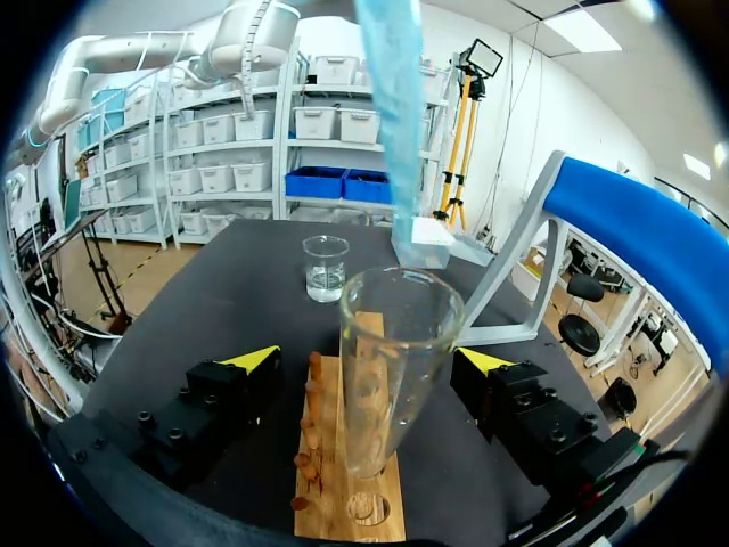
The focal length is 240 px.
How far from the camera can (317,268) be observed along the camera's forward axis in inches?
12.68

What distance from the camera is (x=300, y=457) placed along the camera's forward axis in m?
0.110

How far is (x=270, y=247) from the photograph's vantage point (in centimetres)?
48.4

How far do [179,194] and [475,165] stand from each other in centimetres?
283.3

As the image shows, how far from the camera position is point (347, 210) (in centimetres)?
209.8

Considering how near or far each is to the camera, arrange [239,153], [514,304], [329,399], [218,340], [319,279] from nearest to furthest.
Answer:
[329,399] < [218,340] < [319,279] < [514,304] < [239,153]

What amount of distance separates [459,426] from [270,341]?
243 mm

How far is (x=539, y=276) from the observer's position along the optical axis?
168.7cm

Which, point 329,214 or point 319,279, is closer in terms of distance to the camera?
point 319,279

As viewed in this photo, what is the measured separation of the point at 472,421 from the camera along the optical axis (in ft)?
0.660

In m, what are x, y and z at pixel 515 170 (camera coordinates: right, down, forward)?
(1.585, -1.047, 2.113)

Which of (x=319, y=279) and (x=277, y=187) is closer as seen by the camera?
(x=319, y=279)

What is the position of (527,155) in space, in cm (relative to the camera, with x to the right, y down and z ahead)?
(174.6, -122.5, 201.9)

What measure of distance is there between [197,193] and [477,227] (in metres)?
2.806

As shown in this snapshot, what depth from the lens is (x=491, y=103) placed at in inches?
69.10

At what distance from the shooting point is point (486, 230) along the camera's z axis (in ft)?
7.740

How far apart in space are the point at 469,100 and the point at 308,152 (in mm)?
1552

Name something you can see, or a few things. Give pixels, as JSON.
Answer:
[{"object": "test tube", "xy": [388, 377]}]
